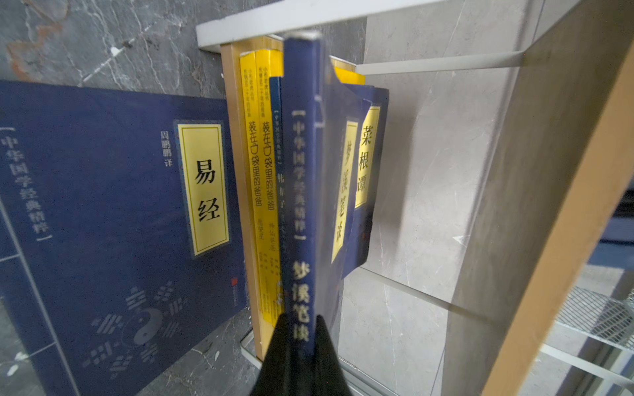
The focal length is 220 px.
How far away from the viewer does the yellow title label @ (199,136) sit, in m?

0.155 metres.

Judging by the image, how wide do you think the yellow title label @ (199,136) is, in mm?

29 millimetres.

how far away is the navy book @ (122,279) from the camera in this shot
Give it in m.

0.136 metres.

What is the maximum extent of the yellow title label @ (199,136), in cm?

9.1 centimetres.

